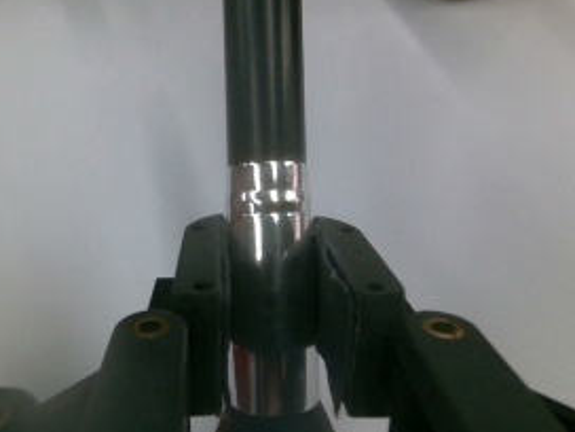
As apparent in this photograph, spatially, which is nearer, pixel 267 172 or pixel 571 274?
pixel 267 172

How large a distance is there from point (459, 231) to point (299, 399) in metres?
0.134

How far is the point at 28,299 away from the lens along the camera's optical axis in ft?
0.580

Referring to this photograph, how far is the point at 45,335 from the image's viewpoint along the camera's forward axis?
170mm

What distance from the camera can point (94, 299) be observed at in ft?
0.587

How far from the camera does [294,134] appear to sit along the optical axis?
0.083 m

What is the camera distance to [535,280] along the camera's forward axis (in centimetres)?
19.2

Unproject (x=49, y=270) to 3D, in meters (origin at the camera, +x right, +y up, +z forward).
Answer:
(-0.101, -0.023, 0.184)

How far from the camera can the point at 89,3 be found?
0.269 metres

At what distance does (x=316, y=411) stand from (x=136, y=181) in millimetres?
149

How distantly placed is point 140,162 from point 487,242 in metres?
0.156

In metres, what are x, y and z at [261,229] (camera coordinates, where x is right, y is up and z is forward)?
(-0.005, -0.003, 0.084)

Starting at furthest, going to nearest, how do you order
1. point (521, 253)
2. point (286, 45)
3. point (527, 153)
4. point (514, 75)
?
1. point (514, 75)
2. point (527, 153)
3. point (521, 253)
4. point (286, 45)

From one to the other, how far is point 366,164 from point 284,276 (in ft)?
0.459

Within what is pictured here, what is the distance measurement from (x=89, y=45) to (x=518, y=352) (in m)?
0.256

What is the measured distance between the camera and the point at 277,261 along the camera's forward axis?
8.6 centimetres

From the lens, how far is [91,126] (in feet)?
0.731

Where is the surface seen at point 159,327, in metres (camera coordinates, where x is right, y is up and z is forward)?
(-0.019, -0.016, 0.066)

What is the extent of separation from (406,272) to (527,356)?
5.0 centimetres

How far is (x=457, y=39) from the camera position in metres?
0.258

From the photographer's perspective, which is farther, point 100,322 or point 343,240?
point 100,322

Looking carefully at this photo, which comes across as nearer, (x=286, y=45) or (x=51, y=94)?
(x=286, y=45)

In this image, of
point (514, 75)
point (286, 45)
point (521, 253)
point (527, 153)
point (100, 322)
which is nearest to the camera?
point (286, 45)
